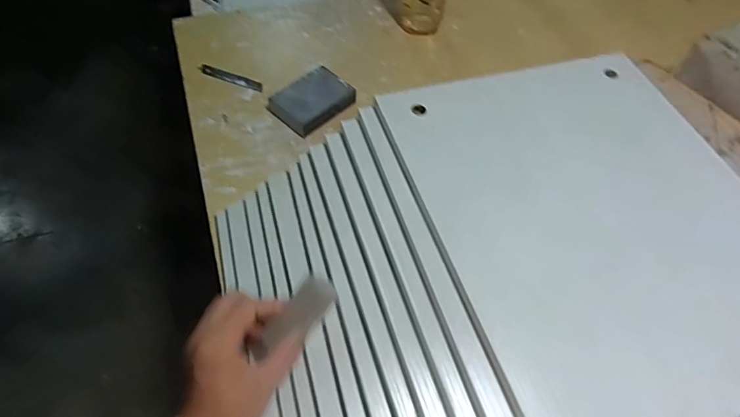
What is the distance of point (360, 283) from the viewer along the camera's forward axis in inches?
15.45

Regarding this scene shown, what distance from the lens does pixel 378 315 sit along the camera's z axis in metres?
0.374

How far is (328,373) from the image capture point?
0.379 meters

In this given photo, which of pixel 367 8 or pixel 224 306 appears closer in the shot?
pixel 224 306

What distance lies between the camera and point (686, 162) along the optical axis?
1.377ft

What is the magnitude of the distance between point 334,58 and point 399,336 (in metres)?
0.452

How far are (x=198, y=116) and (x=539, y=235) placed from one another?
0.442m

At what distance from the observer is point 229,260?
484 millimetres

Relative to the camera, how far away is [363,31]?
726 millimetres

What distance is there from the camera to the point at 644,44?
71.9 cm

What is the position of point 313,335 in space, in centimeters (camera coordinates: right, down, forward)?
(-4.8, 10.8, 39.3)

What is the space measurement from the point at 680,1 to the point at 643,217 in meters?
0.636

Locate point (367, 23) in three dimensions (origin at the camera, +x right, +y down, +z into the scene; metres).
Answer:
(-0.004, -0.296, 0.738)

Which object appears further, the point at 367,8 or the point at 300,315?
the point at 367,8

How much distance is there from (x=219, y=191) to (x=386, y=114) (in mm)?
227

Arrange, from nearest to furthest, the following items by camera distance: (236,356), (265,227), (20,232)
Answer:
(236,356)
(265,227)
(20,232)

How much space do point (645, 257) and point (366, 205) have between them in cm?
24.1

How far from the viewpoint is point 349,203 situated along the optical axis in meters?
0.426

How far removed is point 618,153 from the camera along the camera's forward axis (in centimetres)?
43.0

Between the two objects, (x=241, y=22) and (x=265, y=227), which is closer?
(x=265, y=227)

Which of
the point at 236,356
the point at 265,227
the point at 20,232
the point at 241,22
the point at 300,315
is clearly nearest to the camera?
the point at 236,356

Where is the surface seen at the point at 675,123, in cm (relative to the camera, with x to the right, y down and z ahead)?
(29.3, -8.1, 44.2)

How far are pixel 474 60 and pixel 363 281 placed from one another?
44.7 cm
